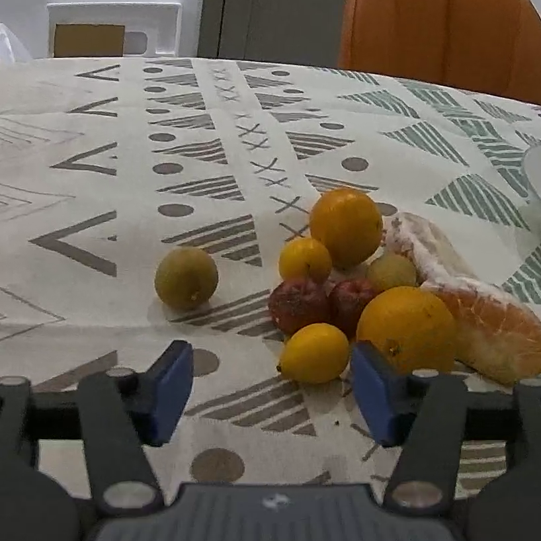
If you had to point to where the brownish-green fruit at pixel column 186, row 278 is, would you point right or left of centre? left
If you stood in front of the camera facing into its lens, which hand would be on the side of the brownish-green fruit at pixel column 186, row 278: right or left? right
